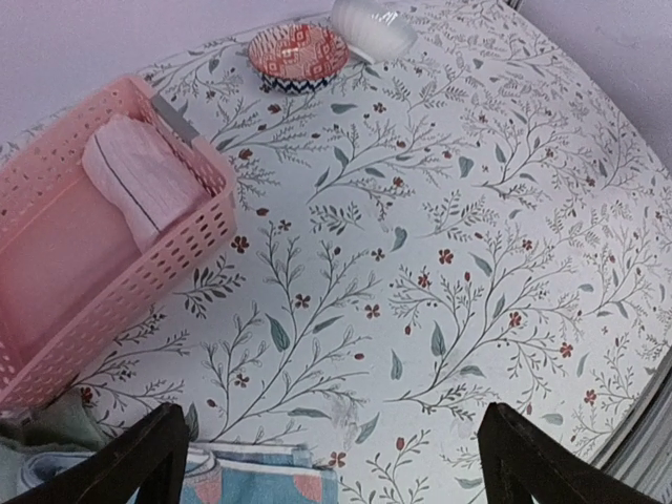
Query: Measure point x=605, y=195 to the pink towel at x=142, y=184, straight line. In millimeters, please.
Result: Approx. 561 mm
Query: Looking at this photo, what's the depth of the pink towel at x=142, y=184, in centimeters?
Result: Approx. 27.1 cm
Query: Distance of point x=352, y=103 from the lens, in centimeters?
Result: Approx. 41.1 cm
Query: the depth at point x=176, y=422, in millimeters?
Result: Approx. 89 mm
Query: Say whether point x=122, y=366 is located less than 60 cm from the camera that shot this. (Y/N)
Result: Y
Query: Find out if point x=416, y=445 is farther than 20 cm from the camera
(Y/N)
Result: Y
